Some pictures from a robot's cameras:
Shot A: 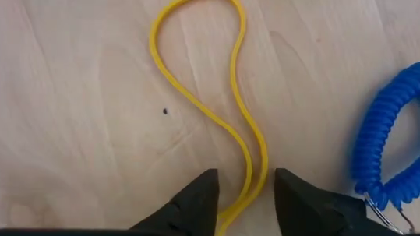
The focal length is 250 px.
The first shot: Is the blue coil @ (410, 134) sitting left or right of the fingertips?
Right.
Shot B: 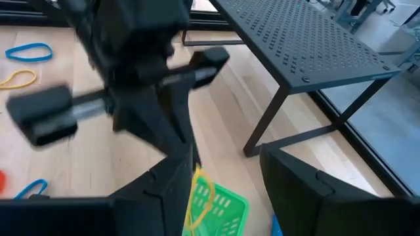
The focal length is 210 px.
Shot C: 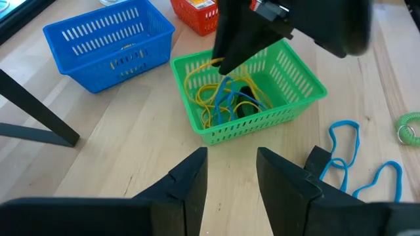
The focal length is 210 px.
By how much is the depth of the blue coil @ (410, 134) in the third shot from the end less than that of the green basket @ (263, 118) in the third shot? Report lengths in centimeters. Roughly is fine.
13 cm.
